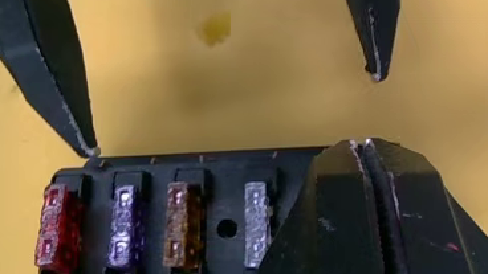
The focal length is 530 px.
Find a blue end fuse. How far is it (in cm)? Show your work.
Pixel: (125, 240)
Edge pixels: (123, 271), (132, 185)
Apparent span = √((132 - 123)² + (271 - 185)²) = 86 px
Actual span ≈ 1.9 cm
Depth = focal length × actual span / apparent span = 530 × 1.9 / 86 = 11.7 cm
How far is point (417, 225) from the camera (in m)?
0.070
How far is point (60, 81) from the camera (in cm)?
11.5
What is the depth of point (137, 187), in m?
0.122
